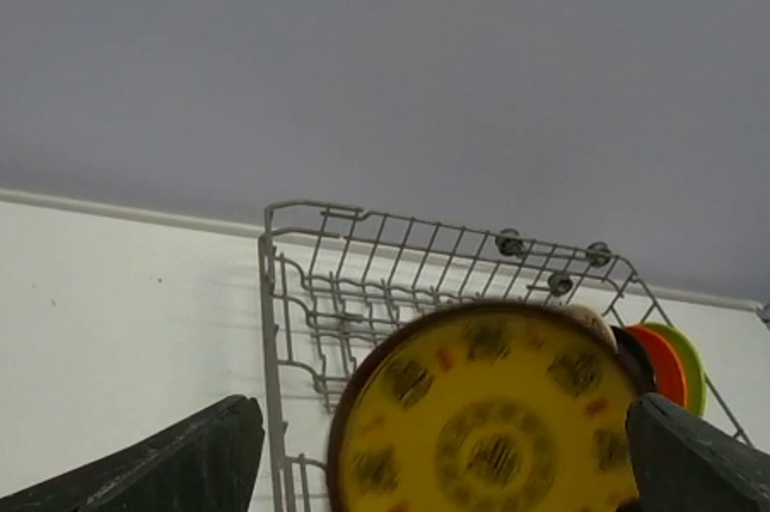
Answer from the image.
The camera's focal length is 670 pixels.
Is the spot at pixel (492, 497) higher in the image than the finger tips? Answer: No.
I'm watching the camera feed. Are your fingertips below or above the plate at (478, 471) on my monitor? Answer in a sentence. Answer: In the picture, the fingertips are above the plate at (478, 471).
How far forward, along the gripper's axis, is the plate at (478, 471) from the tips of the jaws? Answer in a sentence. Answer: The plate at (478, 471) lies ahead of the gripper tips, along the gripper axis, by 6.0 cm.
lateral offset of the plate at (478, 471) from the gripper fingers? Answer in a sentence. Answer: Measured left/right from the fingertips, the plate at (478, 471) sits 1.0 cm right.
